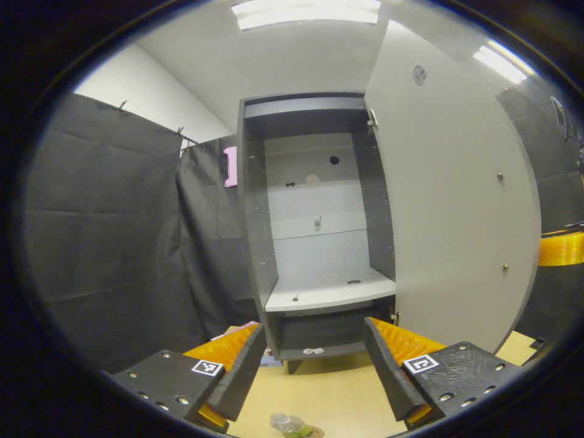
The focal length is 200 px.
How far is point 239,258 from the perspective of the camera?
1074 millimetres

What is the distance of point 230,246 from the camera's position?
1089mm

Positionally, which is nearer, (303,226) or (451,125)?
(451,125)

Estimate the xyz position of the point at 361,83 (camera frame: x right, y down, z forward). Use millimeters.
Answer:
(881, -2083, 1868)

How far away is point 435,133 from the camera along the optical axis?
0.225m

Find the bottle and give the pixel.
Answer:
(289, 424)

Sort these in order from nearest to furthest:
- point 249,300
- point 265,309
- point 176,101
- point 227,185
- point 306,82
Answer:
point 265,309 < point 249,300 < point 227,185 < point 176,101 < point 306,82

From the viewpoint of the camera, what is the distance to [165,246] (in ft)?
3.180

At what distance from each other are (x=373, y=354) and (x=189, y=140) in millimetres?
1780

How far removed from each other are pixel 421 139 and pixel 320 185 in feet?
1.631

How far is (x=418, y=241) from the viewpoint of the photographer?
33.3 centimetres

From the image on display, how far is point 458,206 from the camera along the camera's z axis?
0.694ft

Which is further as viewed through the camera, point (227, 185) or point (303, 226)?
point (227, 185)

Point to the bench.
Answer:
[325, 395]

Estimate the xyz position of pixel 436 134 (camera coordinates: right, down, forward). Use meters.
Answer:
(0.233, -0.160, 0.224)

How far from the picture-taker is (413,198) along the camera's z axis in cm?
33.9

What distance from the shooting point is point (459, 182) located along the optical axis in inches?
7.90

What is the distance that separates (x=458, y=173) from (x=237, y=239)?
42.63 inches

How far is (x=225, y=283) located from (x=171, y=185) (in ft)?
2.628
